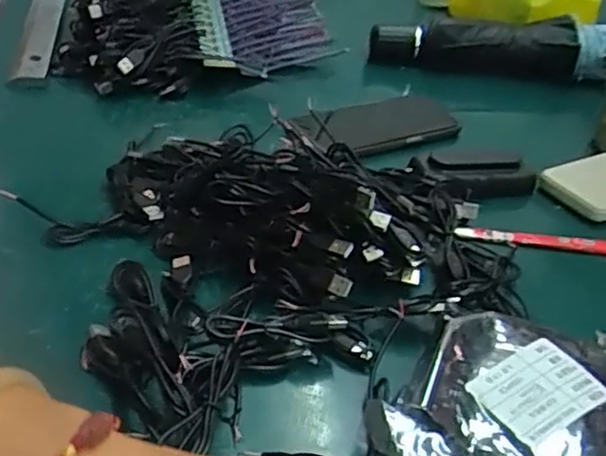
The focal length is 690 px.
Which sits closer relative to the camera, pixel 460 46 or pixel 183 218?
pixel 183 218

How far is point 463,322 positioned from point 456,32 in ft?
1.444

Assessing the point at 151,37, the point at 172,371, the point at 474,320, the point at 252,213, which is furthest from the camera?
the point at 151,37

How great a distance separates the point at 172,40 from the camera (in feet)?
2.262

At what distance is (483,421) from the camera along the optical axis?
37.5 cm

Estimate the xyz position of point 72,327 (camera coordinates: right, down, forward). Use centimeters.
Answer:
(-14.7, 6.3, 42.5)

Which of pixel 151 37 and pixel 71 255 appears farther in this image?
pixel 151 37

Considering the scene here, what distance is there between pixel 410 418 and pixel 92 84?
0.473m

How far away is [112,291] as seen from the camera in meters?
0.440

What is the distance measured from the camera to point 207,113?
26.62 inches

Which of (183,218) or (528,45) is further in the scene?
(528,45)

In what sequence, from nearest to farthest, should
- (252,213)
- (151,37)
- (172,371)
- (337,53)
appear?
(172,371), (252,213), (151,37), (337,53)

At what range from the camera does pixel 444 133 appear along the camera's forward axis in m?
0.669

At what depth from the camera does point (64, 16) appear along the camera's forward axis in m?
0.741

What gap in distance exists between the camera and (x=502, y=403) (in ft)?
1.252

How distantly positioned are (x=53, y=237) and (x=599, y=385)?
1.195ft

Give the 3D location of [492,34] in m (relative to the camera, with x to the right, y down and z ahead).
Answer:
(0.203, -0.209, 0.768)

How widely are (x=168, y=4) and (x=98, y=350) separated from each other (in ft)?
1.414

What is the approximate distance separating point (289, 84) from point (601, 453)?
514mm

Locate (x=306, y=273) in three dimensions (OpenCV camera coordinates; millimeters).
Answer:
(2, 30, 450)

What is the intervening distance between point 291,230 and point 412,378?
0.128 m

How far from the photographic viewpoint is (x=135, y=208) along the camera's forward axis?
50.1 cm

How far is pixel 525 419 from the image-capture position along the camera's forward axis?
0.376 meters
